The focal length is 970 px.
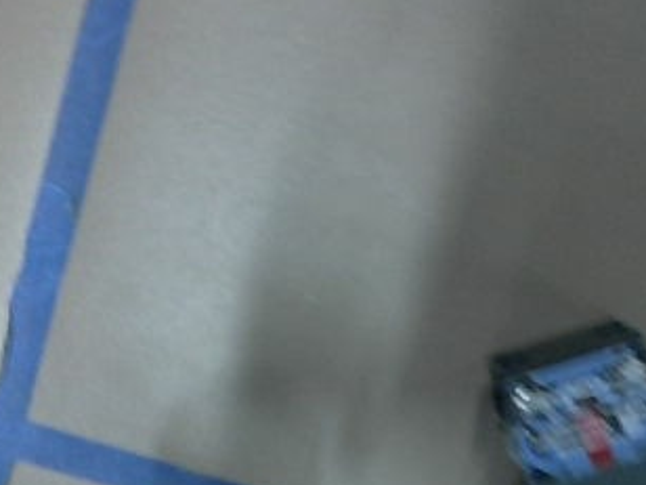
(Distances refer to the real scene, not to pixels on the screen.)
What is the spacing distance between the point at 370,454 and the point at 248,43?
0.097 m

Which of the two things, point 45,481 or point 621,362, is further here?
point 45,481

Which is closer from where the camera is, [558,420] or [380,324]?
[558,420]

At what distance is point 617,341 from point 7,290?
135mm

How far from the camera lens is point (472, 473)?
0.744 feet

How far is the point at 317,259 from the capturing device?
0.224m

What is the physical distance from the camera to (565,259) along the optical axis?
220 mm

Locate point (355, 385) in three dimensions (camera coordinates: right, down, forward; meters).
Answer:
(0.007, 0.033, 0.226)

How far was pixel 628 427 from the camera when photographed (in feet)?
0.627

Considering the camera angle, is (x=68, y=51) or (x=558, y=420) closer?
(x=558, y=420)

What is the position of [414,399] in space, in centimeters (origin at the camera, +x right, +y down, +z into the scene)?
(2.1, 3.7, 22.6)

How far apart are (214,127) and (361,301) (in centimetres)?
5.0

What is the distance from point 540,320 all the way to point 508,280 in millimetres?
12

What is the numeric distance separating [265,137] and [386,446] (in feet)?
0.250

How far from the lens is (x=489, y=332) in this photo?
223 mm

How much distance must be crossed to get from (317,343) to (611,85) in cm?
8.9

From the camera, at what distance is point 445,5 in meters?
0.217

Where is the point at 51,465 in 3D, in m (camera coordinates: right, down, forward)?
(-0.063, 0.052, 0.233)

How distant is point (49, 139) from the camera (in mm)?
226

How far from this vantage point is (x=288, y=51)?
0.723 ft

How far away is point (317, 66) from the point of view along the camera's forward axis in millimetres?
220
